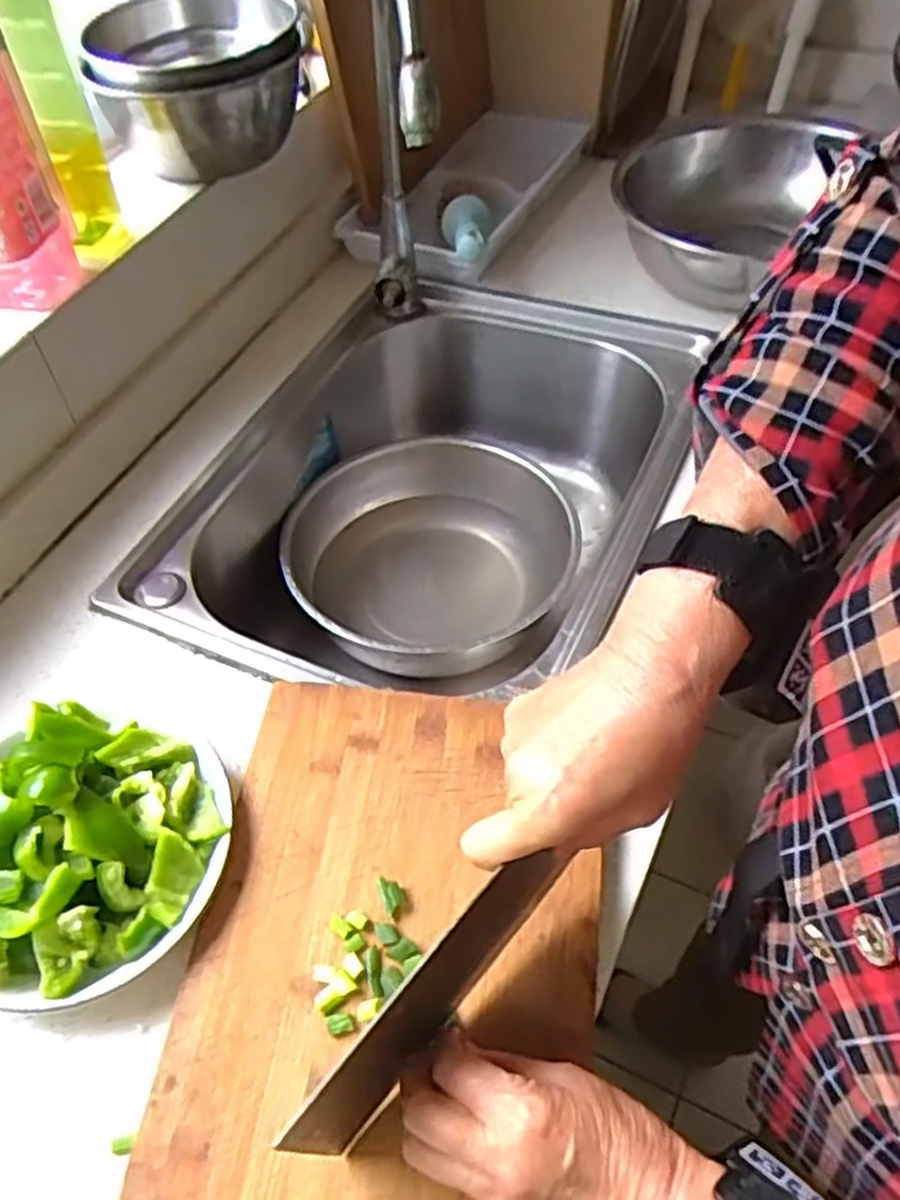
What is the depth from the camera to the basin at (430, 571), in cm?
80.3
